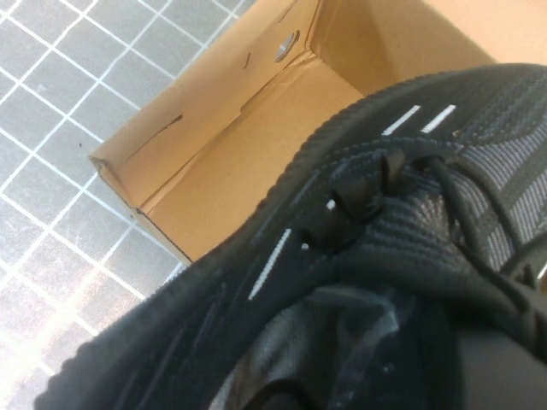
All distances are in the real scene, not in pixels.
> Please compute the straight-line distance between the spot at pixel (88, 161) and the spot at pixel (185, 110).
4.9 inches
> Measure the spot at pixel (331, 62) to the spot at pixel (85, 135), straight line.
8.2 inches
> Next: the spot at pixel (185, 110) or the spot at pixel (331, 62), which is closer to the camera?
the spot at pixel (185, 110)
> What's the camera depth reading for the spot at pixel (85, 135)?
16.1 inches
